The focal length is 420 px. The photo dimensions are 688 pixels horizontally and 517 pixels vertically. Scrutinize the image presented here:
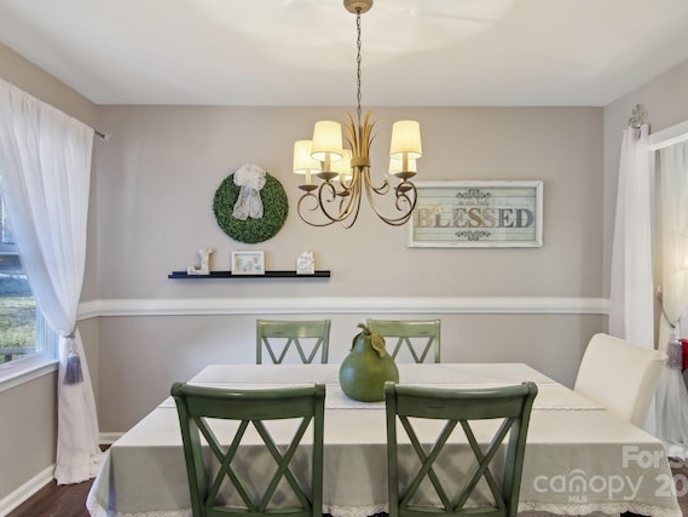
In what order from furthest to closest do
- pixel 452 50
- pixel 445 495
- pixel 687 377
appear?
1. pixel 687 377
2. pixel 452 50
3. pixel 445 495

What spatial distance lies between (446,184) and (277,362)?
175 centimetres

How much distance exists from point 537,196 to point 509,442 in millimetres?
2287

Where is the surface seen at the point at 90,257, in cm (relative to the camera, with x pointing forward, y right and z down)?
(313, -184, -1)

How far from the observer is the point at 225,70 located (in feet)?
8.51

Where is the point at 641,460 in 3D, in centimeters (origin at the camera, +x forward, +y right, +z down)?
(136, 99, 67)

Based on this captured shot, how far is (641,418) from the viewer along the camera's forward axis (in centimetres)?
164

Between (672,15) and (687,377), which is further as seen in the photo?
(687,377)

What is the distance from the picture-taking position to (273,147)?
3.18 meters

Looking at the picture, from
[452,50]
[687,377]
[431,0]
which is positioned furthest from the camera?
[687,377]

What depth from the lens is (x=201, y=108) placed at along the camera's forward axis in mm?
3185

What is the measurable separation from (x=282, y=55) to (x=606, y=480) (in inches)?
96.7

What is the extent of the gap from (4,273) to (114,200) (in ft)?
3.21

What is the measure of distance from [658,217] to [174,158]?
3463mm

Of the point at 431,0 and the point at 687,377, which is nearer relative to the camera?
the point at 431,0

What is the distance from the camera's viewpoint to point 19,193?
2256 mm

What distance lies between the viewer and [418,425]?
1.54m

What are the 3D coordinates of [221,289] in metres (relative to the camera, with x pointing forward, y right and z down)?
(3.19, -0.91, 0.24)

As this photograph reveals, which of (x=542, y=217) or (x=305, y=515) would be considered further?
(x=542, y=217)

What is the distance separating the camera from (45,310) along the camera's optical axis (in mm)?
2486

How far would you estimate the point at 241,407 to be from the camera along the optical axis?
48.6 inches

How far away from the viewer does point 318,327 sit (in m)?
2.54

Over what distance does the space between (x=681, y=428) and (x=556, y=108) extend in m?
2.39
